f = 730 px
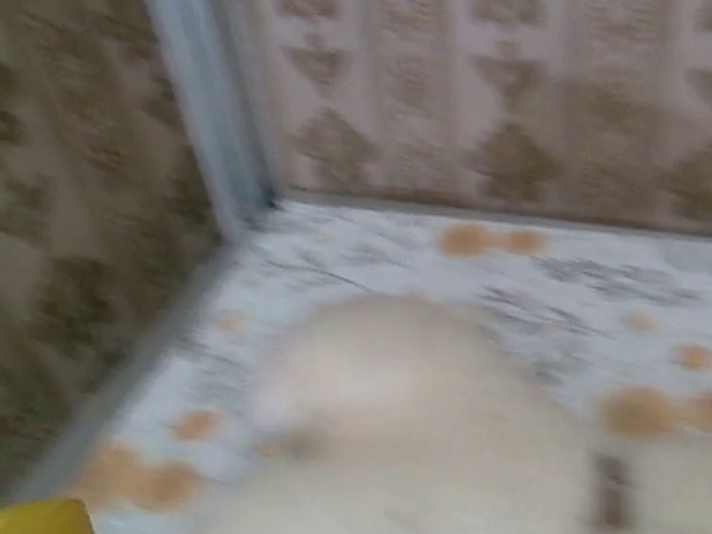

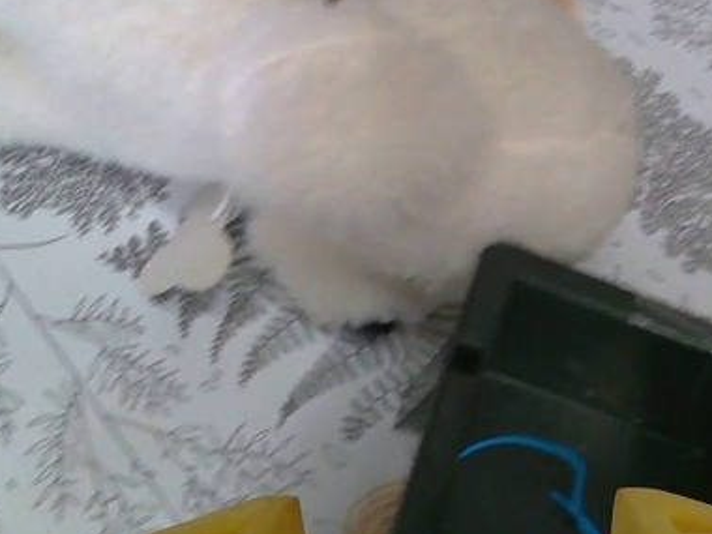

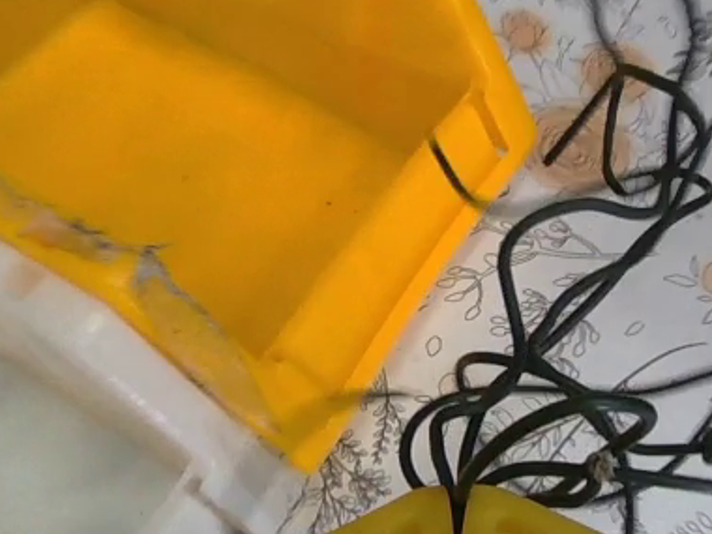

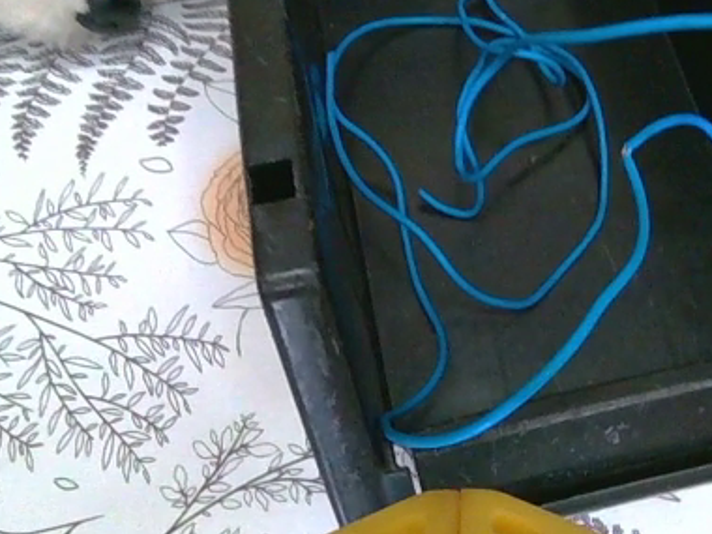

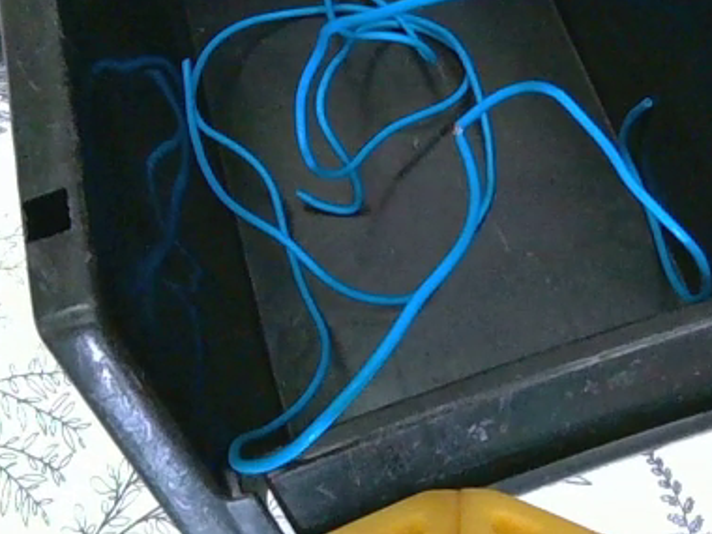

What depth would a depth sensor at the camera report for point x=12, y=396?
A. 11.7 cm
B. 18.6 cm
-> B.
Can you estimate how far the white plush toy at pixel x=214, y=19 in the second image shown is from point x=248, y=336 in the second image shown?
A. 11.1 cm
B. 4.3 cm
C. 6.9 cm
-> A.
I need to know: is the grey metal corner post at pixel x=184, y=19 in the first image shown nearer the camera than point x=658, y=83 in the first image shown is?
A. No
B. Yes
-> A.
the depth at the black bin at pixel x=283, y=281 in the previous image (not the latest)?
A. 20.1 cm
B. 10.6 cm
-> B.
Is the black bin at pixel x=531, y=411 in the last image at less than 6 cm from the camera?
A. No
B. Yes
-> A.
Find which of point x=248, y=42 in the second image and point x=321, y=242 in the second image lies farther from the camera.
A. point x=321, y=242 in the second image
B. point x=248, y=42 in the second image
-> A.
